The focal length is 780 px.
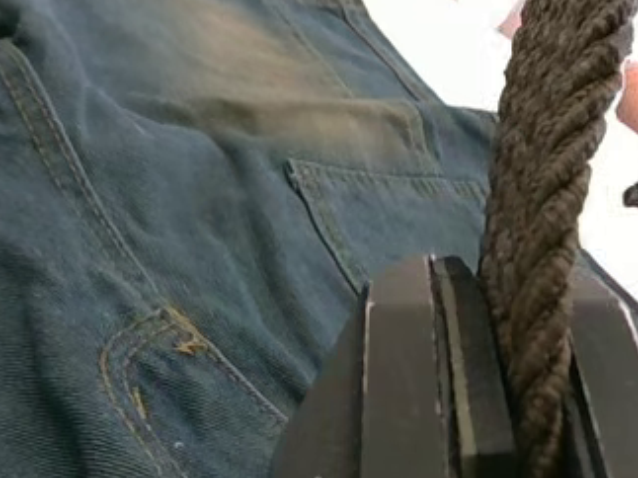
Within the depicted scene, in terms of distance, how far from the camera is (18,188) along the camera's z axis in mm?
249

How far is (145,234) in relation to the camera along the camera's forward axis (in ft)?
0.839

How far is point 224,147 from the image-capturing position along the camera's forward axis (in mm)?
325

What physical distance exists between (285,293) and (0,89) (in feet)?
0.376

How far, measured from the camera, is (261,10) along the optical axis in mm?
479

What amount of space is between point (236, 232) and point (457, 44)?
418 millimetres

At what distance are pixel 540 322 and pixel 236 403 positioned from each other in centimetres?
15.9

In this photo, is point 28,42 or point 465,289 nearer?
point 465,289

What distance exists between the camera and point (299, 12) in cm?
50.7

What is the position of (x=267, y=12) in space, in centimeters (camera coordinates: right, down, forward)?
(-3.0, -13.6, 48.0)

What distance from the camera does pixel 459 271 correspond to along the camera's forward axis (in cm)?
7.9

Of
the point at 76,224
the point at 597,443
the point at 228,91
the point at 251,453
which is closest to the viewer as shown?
the point at 597,443

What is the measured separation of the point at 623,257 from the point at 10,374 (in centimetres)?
35.7

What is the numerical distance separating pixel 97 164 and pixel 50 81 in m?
0.039

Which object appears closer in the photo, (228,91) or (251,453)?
(251,453)

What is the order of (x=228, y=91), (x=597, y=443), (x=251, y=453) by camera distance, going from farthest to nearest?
(x=228, y=91) > (x=251, y=453) > (x=597, y=443)

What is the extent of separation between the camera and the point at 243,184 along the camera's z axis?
0.307 m

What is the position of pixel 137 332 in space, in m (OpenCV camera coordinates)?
(-0.049, 0.026, 0.218)

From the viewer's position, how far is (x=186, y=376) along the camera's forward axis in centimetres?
21.3

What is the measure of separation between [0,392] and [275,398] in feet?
0.230

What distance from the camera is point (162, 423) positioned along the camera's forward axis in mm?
197

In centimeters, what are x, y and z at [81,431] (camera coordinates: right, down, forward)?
(-5.5, 4.5, 18.7)

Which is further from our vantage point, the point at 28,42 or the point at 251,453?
the point at 28,42
